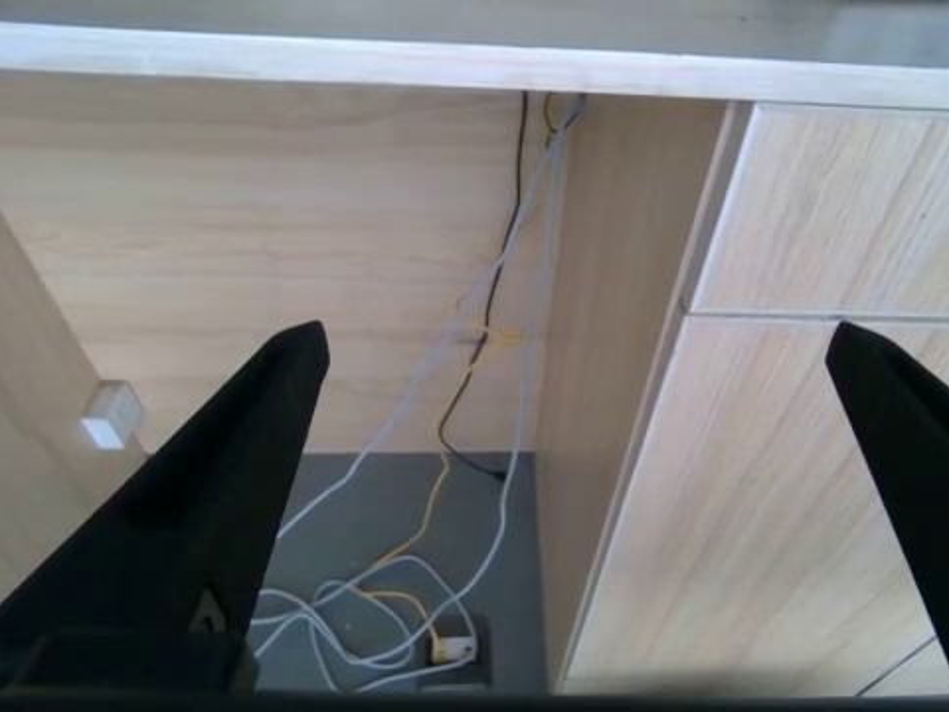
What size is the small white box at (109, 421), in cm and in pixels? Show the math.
Physical span: about 10.8 cm
Edges: (96, 443), (131, 385)
Span in pixels = sqrt((131 - 96)^2 + (443 - 385)^2) = 68 px
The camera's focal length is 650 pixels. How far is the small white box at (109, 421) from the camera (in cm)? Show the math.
Depth = focal length * physical span / span in pixels = 650 * 10.8 / 68 = 103.2 cm
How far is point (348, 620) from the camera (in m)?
1.100
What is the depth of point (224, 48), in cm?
26.8
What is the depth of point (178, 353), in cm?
108.7
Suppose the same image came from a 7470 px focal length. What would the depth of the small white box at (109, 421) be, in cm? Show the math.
Depth = focal length * physical span / span in pixels = 7470 * 10.8 / 68 = 1186.4 cm
